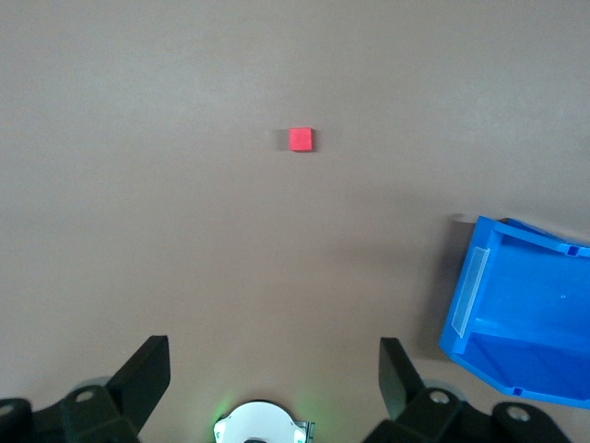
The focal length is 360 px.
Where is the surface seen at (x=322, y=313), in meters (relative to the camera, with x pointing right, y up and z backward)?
(0.045, -0.162, -0.658)

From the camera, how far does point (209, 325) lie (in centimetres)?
67.6

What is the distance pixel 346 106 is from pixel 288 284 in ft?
1.056

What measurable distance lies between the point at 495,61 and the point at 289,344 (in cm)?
59.0

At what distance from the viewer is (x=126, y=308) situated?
677 mm

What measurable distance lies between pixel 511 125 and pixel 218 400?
2.399 feet

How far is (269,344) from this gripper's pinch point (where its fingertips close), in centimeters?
54.3

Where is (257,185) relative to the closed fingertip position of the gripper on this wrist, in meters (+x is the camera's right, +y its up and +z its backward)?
(-0.058, 0.131, -0.445)

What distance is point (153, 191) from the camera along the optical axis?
2.036 ft

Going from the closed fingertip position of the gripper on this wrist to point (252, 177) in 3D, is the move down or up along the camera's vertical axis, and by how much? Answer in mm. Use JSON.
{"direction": "up", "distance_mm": 143}

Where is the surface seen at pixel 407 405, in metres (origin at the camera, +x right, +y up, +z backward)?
(0.034, -0.056, -0.111)

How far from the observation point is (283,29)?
0.549 meters

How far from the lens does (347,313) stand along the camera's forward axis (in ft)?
2.152

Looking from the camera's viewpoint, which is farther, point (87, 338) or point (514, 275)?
point (87, 338)

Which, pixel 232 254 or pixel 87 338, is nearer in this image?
pixel 232 254

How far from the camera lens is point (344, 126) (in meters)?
0.581

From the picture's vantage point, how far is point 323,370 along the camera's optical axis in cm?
68.8

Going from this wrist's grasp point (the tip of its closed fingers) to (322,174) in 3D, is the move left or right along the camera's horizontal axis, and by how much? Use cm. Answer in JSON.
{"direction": "right", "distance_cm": 5.1}

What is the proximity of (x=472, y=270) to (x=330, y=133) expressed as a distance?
32.2cm

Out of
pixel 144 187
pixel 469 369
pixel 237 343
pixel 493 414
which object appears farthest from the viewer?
pixel 237 343

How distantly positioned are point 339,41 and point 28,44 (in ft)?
1.638

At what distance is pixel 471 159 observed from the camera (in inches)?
22.83

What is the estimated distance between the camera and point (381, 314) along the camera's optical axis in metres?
0.653

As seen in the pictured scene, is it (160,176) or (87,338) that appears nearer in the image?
(160,176)

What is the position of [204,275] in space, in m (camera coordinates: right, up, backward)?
(-0.171, -0.091, -0.652)

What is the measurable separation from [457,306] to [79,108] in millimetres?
720

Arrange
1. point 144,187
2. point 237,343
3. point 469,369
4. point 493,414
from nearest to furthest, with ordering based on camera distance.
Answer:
1. point 493,414
2. point 469,369
3. point 144,187
4. point 237,343
